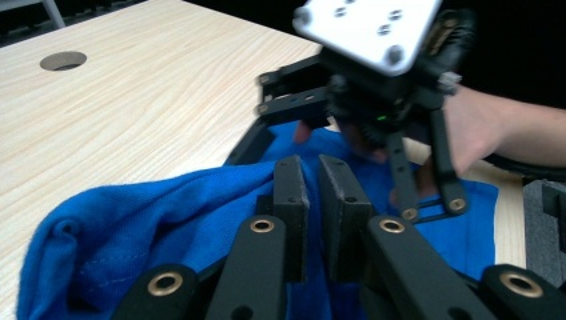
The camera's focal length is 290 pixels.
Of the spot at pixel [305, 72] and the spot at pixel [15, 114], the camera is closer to the spot at pixel [305, 72].
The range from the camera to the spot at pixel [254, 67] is 380 millimetres.
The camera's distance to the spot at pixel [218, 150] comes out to 271 millimetres.
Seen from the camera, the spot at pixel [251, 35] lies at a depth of 446 millimetres.
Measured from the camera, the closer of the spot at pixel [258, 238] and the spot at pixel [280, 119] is the spot at pixel [258, 238].
